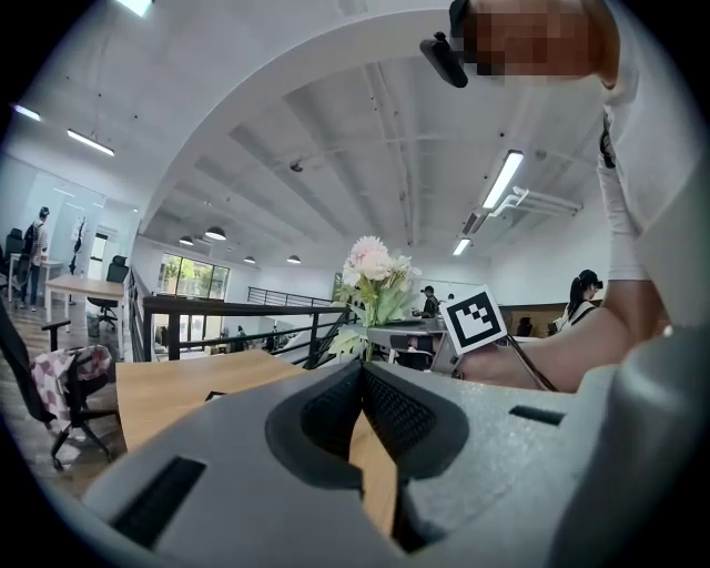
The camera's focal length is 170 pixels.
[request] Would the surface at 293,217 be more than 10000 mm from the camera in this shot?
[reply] No.
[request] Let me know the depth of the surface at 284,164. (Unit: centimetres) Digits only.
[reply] 277.6
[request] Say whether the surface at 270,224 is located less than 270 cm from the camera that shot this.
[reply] No.
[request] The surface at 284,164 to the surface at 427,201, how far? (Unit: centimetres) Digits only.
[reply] 308.4
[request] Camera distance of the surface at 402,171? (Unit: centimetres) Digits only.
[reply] 248.3
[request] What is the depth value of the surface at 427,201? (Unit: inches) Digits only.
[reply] 130.8
